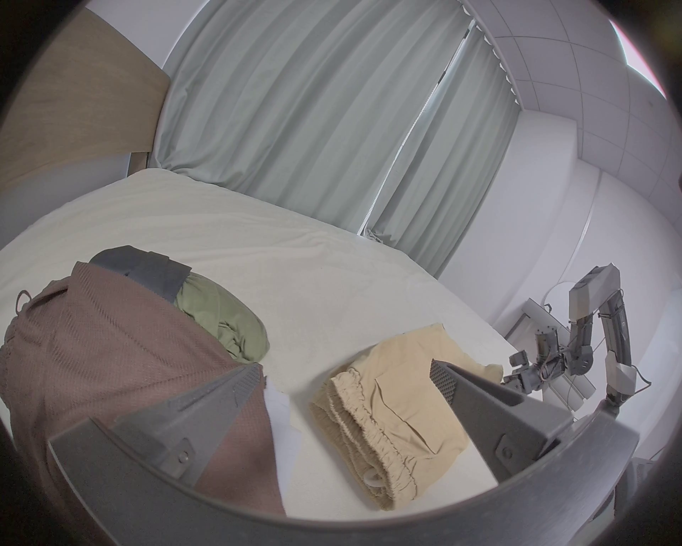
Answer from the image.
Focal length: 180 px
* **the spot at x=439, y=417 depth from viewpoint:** 20.4 cm
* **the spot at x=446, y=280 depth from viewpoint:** 206.1 cm
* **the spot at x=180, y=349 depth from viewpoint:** 12.4 cm
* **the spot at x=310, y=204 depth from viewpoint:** 114.7 cm
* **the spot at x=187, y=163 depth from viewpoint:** 68.2 cm
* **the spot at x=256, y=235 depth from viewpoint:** 50.3 cm
